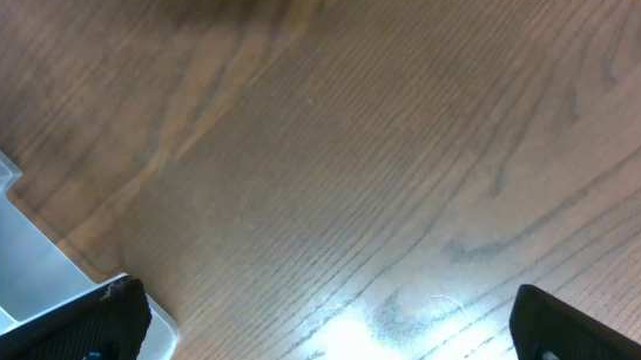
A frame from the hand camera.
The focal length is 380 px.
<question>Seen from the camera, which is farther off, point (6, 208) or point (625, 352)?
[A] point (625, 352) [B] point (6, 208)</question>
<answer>[B] point (6, 208)</answer>
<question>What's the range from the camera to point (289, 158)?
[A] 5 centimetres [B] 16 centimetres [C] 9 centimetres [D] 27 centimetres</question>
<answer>[D] 27 centimetres</answer>
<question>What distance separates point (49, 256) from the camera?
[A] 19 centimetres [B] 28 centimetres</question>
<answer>[B] 28 centimetres</answer>
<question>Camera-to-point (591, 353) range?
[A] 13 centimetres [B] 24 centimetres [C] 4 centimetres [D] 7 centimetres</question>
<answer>[D] 7 centimetres</answer>
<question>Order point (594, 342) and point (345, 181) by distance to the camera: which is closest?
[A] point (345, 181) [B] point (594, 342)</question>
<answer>[B] point (594, 342)</answer>
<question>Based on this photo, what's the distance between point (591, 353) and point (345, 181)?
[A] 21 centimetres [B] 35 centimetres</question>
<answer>[A] 21 centimetres</answer>
